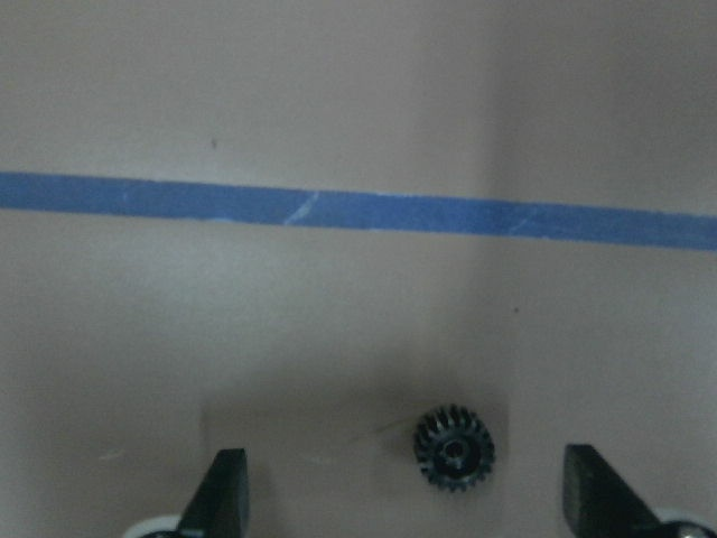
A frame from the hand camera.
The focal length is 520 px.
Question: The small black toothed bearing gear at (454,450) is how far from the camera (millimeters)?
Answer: Approximately 147 mm

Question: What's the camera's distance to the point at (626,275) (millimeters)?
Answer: Approximately 150 mm

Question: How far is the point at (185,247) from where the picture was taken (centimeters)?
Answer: Approximately 14.3 cm

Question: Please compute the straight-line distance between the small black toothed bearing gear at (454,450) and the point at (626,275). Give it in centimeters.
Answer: Approximately 7.1 cm

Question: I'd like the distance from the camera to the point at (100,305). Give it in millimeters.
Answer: Approximately 145 mm

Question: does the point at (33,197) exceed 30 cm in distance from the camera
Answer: No

